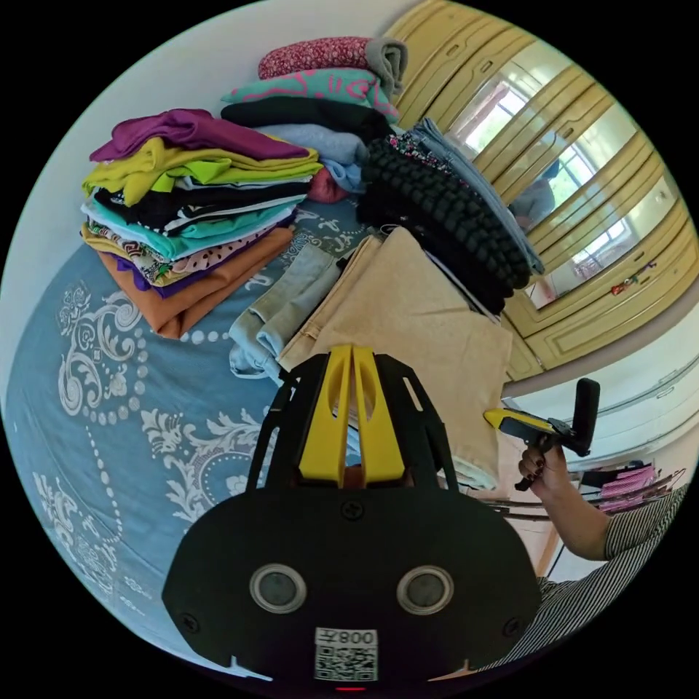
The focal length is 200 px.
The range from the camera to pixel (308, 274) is 37.8cm.
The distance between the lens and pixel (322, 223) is 52.1cm.
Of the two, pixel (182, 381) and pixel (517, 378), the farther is pixel (517, 378).
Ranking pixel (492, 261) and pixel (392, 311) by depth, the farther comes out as pixel (492, 261).
